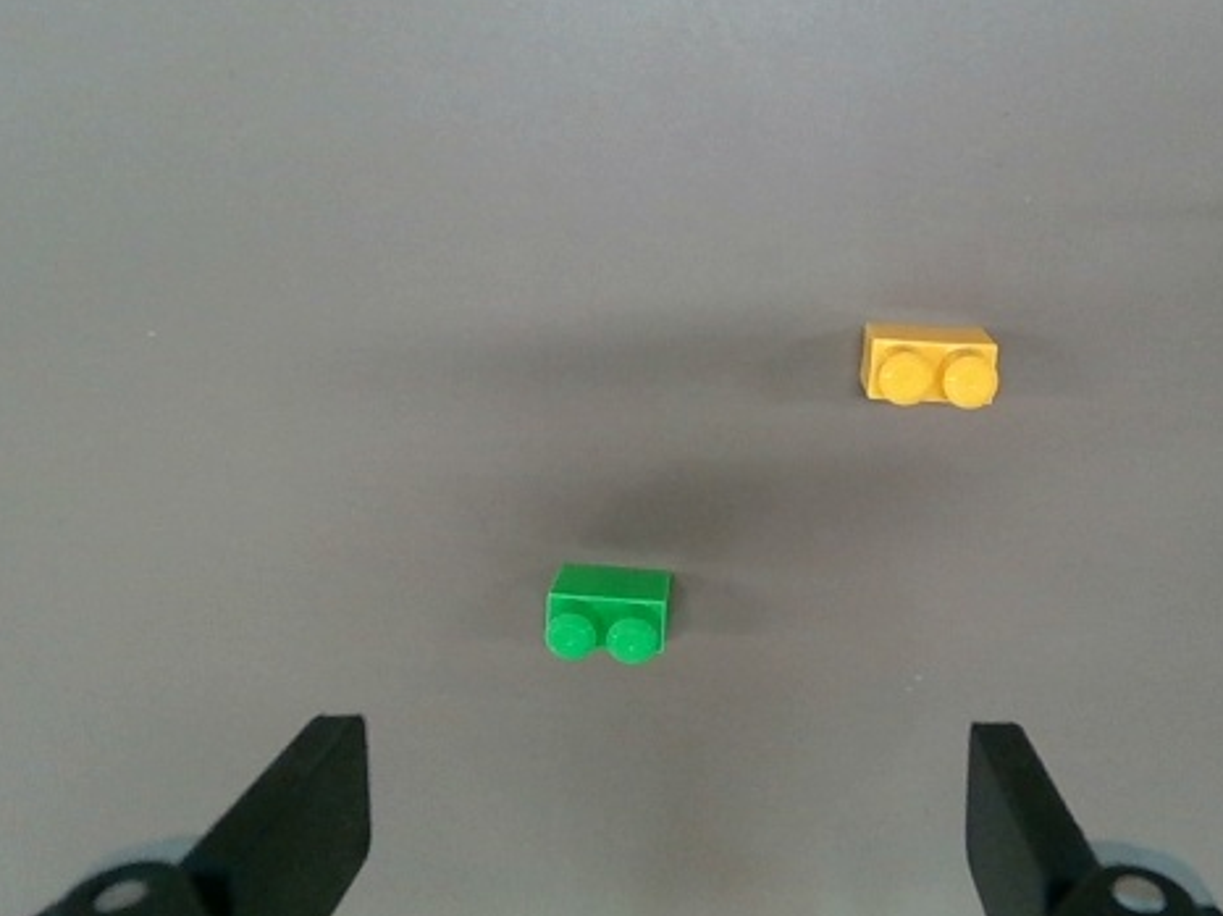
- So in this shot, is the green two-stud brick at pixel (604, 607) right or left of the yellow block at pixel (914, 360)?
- Left
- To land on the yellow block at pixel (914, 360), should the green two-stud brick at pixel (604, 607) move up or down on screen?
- Up
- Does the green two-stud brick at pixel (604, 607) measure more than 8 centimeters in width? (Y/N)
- N
